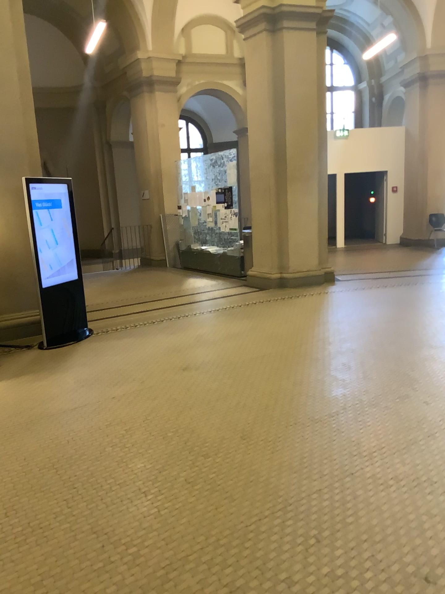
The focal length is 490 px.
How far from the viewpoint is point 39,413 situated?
3641mm

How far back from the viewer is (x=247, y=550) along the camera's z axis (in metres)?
2.12

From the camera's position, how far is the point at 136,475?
8.98 ft

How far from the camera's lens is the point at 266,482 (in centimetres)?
260

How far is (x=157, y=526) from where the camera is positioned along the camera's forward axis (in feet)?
7.54

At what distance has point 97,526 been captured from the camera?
232 cm

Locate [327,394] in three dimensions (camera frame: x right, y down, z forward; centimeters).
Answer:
(80, 79, 371)

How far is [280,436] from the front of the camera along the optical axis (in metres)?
3.10

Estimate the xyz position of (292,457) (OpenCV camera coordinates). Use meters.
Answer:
(0.41, 0.97, 2.84)

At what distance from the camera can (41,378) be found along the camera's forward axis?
4.36 meters

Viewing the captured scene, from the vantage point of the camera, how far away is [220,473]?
2717mm

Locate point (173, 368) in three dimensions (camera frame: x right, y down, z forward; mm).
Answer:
(-431, 708, 4426)

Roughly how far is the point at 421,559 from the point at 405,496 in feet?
1.40

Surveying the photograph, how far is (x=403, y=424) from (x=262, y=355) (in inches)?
68.1

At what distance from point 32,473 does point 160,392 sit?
4.17ft

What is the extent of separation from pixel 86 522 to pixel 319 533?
1.11 m
